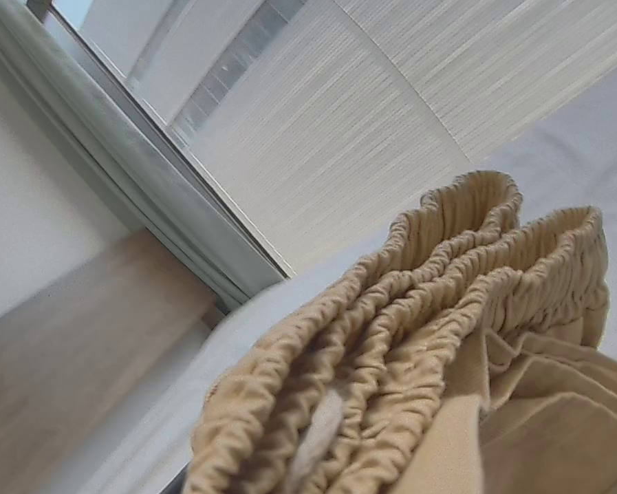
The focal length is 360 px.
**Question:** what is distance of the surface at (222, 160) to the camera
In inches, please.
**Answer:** about 46.0 inches

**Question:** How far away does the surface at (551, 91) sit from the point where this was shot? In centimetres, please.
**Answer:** about 74.4 centimetres

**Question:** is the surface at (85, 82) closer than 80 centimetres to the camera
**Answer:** no

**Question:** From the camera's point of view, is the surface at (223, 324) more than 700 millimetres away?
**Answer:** yes

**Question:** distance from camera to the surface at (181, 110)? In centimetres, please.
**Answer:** about 115.4 centimetres

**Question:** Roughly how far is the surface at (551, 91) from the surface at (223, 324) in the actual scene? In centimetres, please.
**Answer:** about 119.0 centimetres

